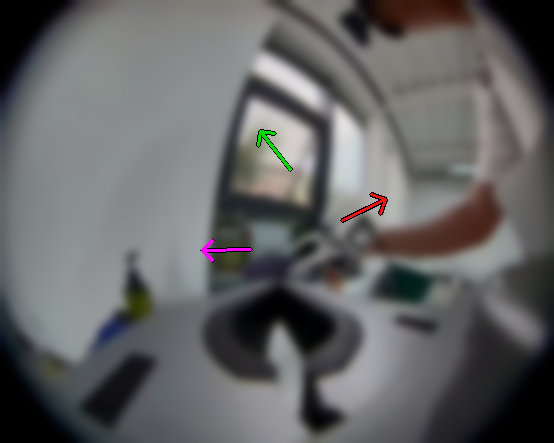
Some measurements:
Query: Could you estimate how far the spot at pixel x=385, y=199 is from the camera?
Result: 132.6 cm
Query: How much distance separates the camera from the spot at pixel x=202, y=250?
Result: 37.8 cm
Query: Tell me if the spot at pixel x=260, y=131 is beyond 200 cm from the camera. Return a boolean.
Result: false
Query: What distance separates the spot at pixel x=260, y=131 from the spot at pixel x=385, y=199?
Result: 158.3 cm
